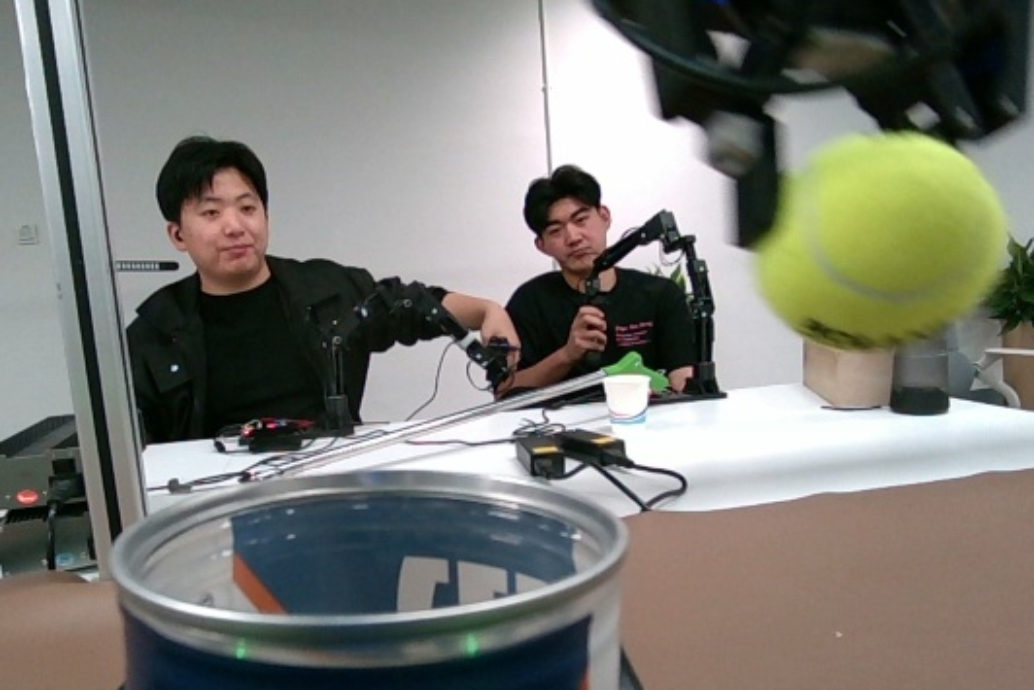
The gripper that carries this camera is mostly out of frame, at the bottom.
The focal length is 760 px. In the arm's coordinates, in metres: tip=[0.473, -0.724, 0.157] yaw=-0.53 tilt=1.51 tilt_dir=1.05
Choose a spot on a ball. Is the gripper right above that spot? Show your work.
Ball: at (885, 238)
Spot straight below the gripper: (394, 685)
Error right in the picture ~ 0.213 m
Error up in the picture ~ 0.188 m
Picture right, in the arm's axes = (cos(yaw), sin(yaw)) = (cos(-0.53), sin(-0.53)) = (0.863, -0.506)
Picture up, in the arm's axes = (-sin(yaw), cos(yaw)) = (0.506, 0.863)
Move = error right * picture right + error up * picture up = 0.213 * (0.863, -0.506) + 0.188 * (0.506, 0.863) = (0.279, 0.054) m
Goal = tip + move = (0.473, -0.724) + (0.279, 0.054) = (0.752, -0.670) m
Length of the move = sqrt(0.279**2 + 0.054**2) = 0.284 m
Lined up (within 0.02 m)? 0.284 >= 0.02, so no
